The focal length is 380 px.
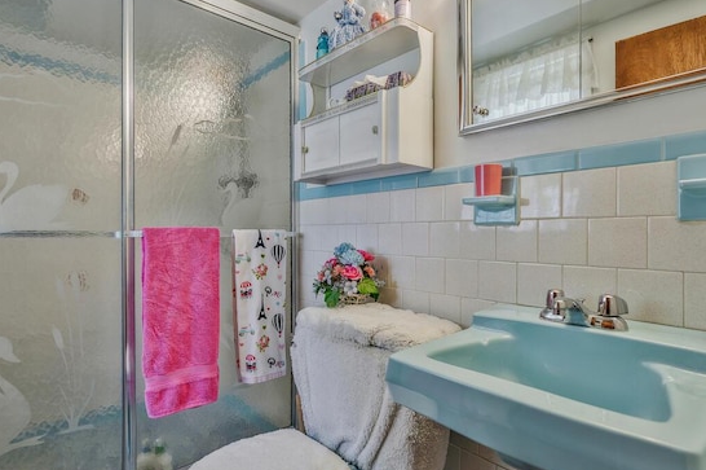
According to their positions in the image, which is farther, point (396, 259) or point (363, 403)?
point (396, 259)

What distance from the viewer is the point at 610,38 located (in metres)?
0.89

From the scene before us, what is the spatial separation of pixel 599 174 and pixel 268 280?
1.22 meters

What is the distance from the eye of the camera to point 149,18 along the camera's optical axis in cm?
138

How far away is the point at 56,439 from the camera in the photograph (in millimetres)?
1230

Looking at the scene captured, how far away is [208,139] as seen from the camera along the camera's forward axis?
1.53m

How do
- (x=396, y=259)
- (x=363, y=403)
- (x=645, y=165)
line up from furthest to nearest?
(x=396, y=259), (x=363, y=403), (x=645, y=165)

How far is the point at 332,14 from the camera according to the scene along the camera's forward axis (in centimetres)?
163

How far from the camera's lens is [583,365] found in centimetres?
82

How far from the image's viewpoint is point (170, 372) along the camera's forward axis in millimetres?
1349

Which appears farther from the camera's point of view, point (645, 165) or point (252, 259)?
point (252, 259)

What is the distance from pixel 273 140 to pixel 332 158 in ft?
1.57

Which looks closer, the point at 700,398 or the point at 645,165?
the point at 700,398

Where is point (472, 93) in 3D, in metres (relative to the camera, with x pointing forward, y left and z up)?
(1.14, -0.36, 0.42)

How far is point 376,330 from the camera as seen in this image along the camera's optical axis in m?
1.02

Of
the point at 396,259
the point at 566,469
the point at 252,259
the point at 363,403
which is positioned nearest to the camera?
the point at 566,469

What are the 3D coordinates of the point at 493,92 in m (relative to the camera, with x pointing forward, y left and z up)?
(1.10, -0.40, 0.41)

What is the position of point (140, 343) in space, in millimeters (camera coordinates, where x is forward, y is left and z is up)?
(1355, 757, -385)

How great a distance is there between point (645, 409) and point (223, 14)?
184 centimetres

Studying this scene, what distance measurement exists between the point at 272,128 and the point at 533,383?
4.60 ft

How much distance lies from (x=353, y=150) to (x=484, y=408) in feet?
2.99

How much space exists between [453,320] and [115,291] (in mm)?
1147

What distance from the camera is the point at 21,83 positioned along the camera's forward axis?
115cm
